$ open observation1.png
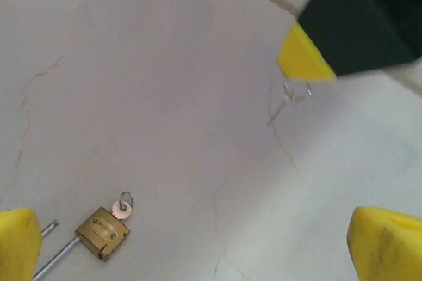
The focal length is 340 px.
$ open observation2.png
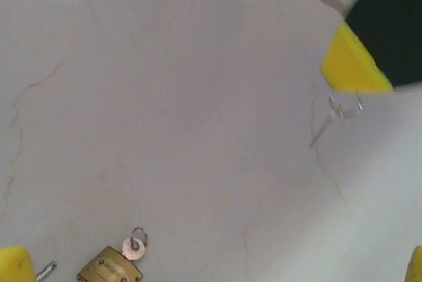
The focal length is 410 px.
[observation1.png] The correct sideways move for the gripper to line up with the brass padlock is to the left.
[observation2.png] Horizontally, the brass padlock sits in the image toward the left.
